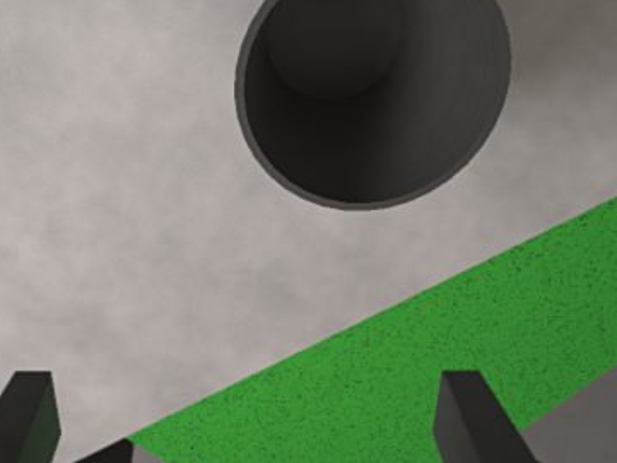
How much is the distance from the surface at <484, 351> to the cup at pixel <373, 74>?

About 171 mm

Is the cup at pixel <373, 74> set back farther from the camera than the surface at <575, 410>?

No

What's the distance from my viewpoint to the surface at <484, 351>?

About 380 mm

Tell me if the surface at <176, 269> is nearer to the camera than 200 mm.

No

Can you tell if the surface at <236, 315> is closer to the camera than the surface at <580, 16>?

No

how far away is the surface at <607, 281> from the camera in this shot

About 368 mm

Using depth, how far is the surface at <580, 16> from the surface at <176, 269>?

About 211 mm

